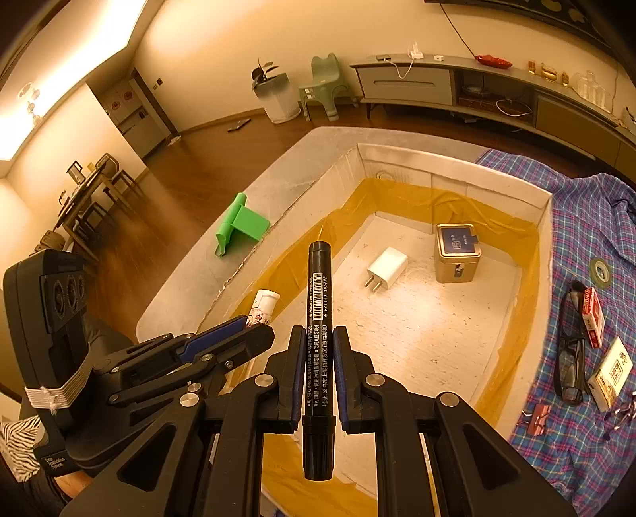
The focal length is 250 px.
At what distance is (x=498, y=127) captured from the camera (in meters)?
1.049

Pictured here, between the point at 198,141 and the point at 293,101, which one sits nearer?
the point at 293,101

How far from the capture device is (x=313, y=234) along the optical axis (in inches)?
10.18

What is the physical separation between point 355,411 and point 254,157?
6.444ft

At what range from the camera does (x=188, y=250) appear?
1.357 meters

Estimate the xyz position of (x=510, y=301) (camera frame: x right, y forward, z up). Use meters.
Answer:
(0.216, 0.211, -0.035)

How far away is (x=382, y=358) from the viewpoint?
0.236 meters

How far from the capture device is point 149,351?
13.3 cm

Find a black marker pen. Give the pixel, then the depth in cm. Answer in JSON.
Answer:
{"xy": [318, 318], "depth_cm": 12.2}

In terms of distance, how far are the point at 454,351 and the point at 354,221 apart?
0.649 ft

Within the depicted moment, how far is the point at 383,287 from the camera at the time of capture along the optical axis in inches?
11.05

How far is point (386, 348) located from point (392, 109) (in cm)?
187.9

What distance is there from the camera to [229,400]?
0.234ft

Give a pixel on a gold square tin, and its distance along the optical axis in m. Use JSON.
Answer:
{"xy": [457, 259], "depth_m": 0.217}

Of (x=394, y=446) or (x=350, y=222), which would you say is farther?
(x=350, y=222)

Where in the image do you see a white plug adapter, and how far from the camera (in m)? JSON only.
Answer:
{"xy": [388, 267], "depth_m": 0.270}

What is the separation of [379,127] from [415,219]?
1439 millimetres

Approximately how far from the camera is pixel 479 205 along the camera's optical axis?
20.8cm

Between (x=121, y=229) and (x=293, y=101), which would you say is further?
(x=121, y=229)

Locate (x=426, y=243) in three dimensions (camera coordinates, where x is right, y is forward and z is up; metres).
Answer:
(0.139, 0.291, 0.033)
